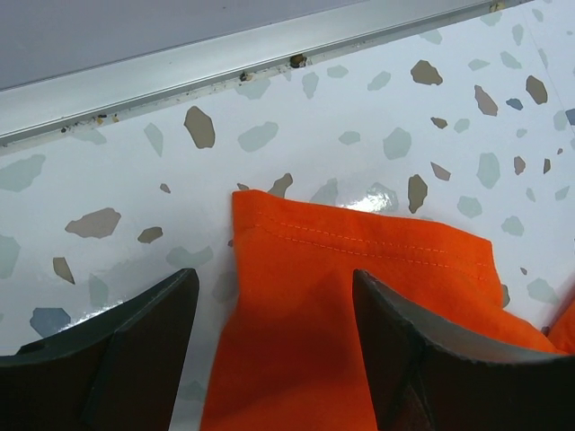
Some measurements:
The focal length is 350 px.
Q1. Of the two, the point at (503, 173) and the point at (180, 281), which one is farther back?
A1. point at (503, 173)

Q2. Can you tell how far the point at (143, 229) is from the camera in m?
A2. 0.150

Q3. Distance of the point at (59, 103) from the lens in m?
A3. 0.150

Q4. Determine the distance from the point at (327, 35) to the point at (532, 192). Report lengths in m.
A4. 0.148

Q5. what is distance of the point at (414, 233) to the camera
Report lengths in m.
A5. 0.163

